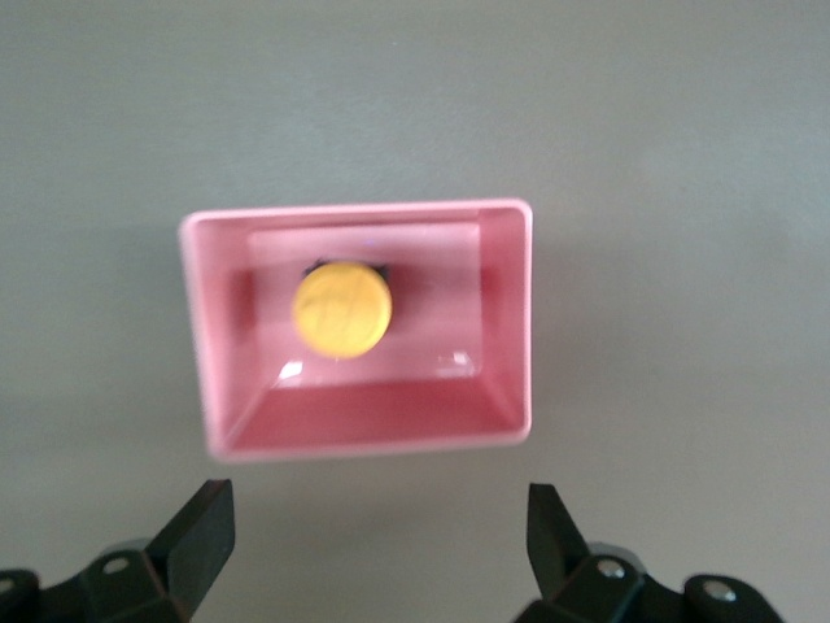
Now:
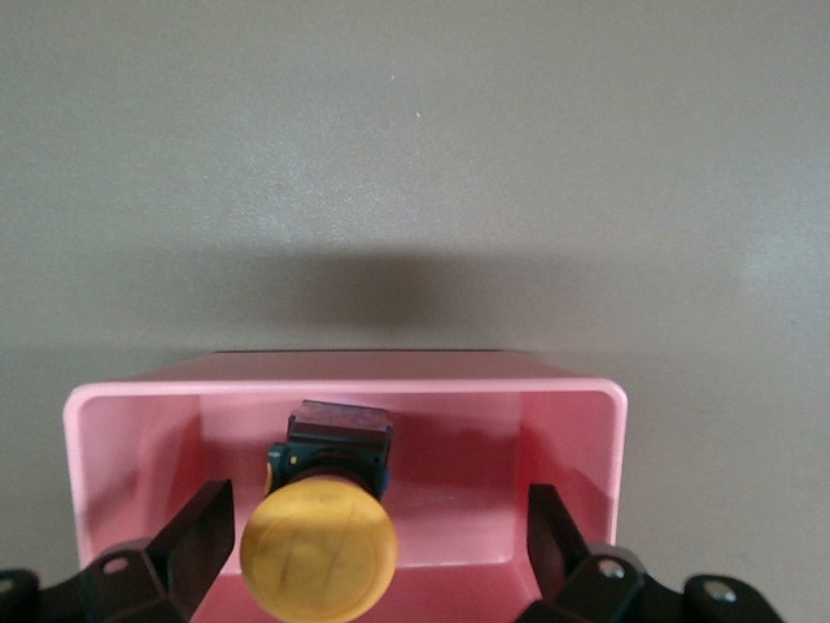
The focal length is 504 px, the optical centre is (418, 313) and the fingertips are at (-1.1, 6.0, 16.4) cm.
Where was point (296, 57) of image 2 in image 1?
[304, 4]
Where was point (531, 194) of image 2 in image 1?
[479, 97]
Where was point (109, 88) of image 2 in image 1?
[174, 35]
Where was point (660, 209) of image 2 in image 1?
[575, 106]
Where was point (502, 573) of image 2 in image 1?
[476, 383]
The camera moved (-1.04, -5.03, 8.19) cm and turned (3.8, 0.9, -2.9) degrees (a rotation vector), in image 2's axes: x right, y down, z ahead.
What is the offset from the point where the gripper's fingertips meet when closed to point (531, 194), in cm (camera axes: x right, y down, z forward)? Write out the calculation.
Match in image 1: (479, 97)
Lens distortion: small
Without the rotation = (479, 97) rotated by (-3.8, -0.9, 2.9) degrees = (479, 139)
Parallax in y = 139 - 194 = -55 px
Pixels from centre = 139 - 313 = -174 px
Depth = (focal length * move down - pixels from centre * move ahead) / parallax = (504 * (-5.03) - (-174) * 8.19) / (-55) = (-2535.12 - (-1425.06)) / (-55) = -1110.06 / (-55) = 20.2 cm
Right of the camera = (x - centre x) * depth / focal length = (531 - 418) * 20.2 / 504 = 4.5 cm
Down from the camera = (y - centre y) * depth / focal length = (194 - 313) * 20.2 / 504 = -4.8 cm
From the fingertips = (right, down, depth) - fingertips = (4.5, -4.8, 20.2) - (-1.1, 6.0, 16.4) = (5.6, -10.8, 3.8) cm
Between the fingers? no
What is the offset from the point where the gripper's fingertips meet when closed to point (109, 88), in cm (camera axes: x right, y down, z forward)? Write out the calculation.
Match in image 1: (174, 35)
Lens distortion: small
Without the rotation = (174, 35) rotated by (-3.8, -0.9, 2.9) degrees = (186, 64)
Parallax in x = 186 - 109 = 77 px
Pixels from centre = 186 - 418 = -232 px
Depth = (focal length * move right - pixels from centre * move ahead) / parallax = (504 * (-1.04) - (-232) * 8.19) / 77 = (-524.16 - (-1900.08)) / 77 = 1375.92 / 77 = 17.9 cm
Right of the camera: about -11.1 cm
Down from the camera: about -8.1 cm
From the fingertips = (right, down, depth) - fingertips = (-11.1, -8.1, 17.9) - (-1.1, 6.0, 16.4) = (-10.0, -14.1, 1.5) cm
Between the fingers? no
